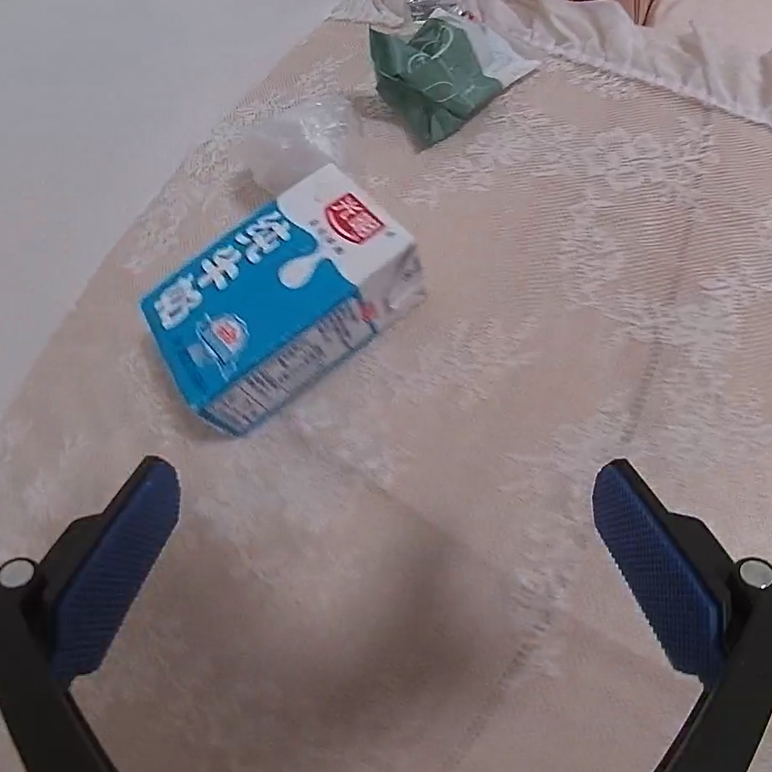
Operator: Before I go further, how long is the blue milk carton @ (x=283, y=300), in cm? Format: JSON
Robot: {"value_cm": 10.4}
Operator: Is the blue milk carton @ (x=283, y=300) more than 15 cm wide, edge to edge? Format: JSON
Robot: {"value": false}
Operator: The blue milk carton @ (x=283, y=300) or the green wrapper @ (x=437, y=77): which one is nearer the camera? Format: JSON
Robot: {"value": "blue milk carton"}
